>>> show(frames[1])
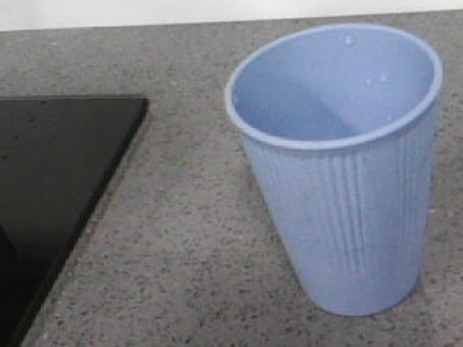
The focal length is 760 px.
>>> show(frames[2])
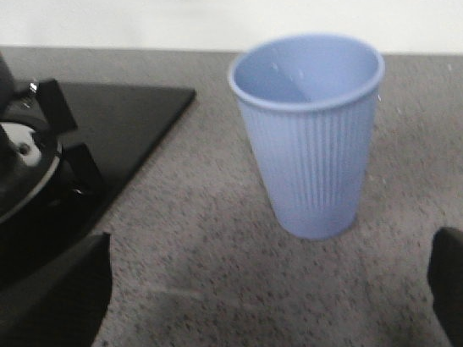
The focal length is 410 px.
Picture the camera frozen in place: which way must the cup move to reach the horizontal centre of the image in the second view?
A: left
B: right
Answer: A
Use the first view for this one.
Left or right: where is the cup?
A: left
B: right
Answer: B
